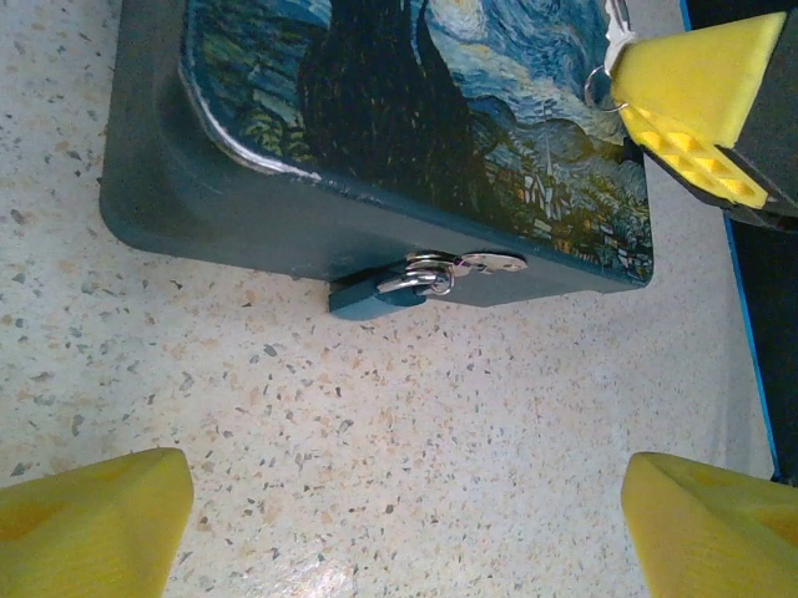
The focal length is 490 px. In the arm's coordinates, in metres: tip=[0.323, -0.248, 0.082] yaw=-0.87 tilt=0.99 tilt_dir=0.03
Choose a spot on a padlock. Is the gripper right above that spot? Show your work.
Padlock: pixel (372, 297)
Where the gripper would land: (242, 454)
Error right in the picture ≈ 0.027 m
Error up in the picture ≈ 0.048 m
Picture right, in the arm's axes = (cos(yaw), sin(yaw)) = (cos(-0.87), sin(-0.87)) = (0.645, -0.764)
Picture up, in the arm's axes = (-sin(yaw), cos(yaw)) = (0.764, 0.645)
Move = error right × picture right + error up × picture up = 0.027 × (0.645, -0.764) + 0.048 × (0.764, 0.645) = (0.054, 0.010) m
Goal = tip + move = (0.323, -0.248) + (0.054, 0.010) = (0.377, -0.238) m
Distance to move = √(0.054² + 0.010²) = 0.055 m
Lined up (within 0.02 m)? 0.055 ≥ 0.02, so no
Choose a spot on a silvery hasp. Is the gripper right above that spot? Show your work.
Silvery hasp: pixel (484, 261)
Where the gripper would land: (242, 454)
Error right in the picture ≈ 0.035 m
Error up in the picture ≈ 0.052 m
Picture right, in the arm's axes = (cos(yaw), sin(yaw)) = (cos(-0.87), sin(-0.87)) = (0.645, -0.764)
Picture up, in the arm's axes = (-sin(yaw), cos(yaw)) = (0.764, 0.645)
Move = error right × picture right + error up × picture up = 0.035 × (0.645, -0.764) + 0.052 × (0.764, 0.645) = (0.062, 0.007) m
Goal = tip + move = (0.323, -0.248) + (0.062, 0.007) = (0.385, -0.241) m
Distance to move = √(0.062² + 0.007²) = 0.062 m
Lined up (within 0.02 m)? 0.062 ≥ 0.02, so no
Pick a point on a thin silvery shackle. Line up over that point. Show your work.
Thin silvery shackle: pixel (420, 279)
Where the gripper would land: (242, 454)
Error right in the picture ≈ 0.031 m
Error up in the picture ≈ 0.051 m
Picture right, in the arm's axes = (cos(yaw), sin(yaw)) = (cos(-0.87), sin(-0.87)) = (0.645, -0.764)
Picture up, in the arm's axes = (-sin(yaw), cos(yaw)) = (0.764, 0.645)
Move = error right × picture right + error up × picture up = 0.031 × (0.645, -0.764) + 0.051 × (0.764, 0.645) = (0.059, 0.009) m
Goal = tip + move = (0.323, -0.248) + (0.059, 0.009) = (0.382, -0.239) m
Distance to move = √(0.059² + 0.009²) = 0.060 m
Already lined up (within 0.02 m)? 0.060 ≥ 0.02, so no
